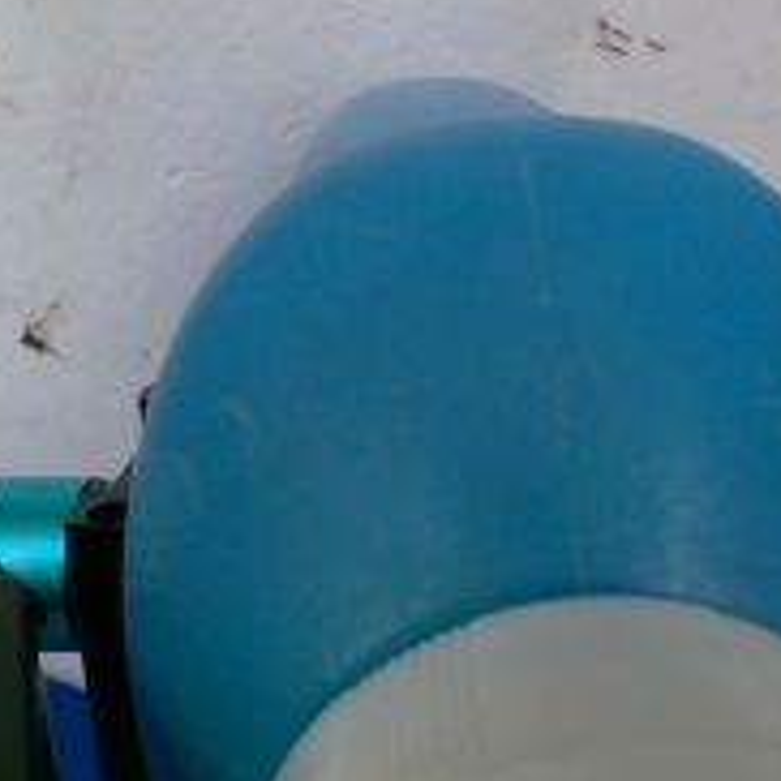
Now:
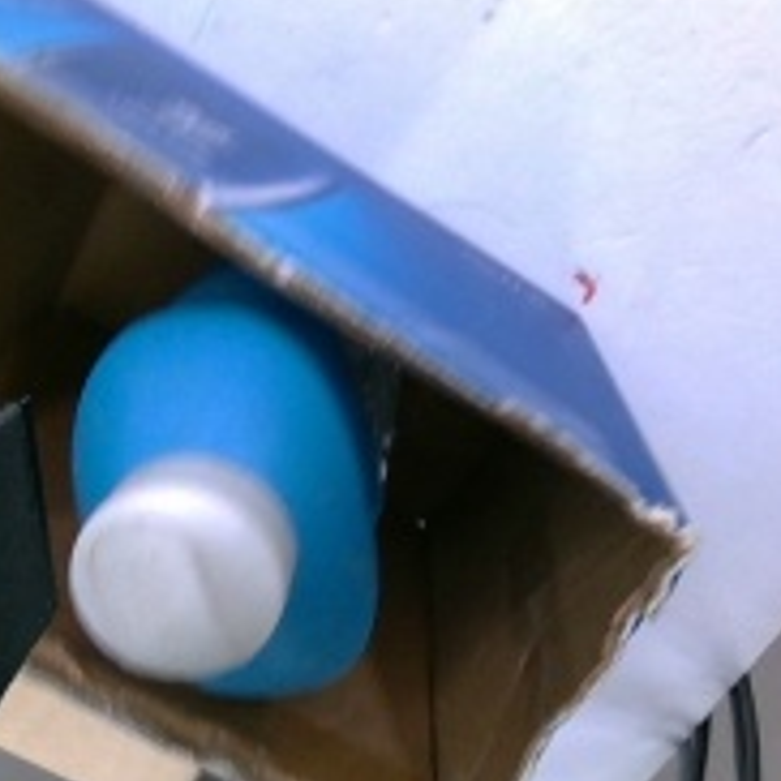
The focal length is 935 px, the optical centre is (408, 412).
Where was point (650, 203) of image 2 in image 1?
hidden
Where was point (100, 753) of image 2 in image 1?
out of view
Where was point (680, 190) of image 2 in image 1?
hidden
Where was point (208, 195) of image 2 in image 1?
out of view
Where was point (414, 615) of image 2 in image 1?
out of view
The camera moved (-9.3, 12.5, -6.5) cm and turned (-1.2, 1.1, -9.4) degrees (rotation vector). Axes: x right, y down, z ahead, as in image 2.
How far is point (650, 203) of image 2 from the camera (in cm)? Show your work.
Same point in image 1: hidden, so can't triangulate
Depth ≈ 31.0 cm
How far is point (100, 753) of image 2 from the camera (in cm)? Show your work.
Same point in image 1: out of view, so can't triangulate
Depth ≈ 40.3 cm
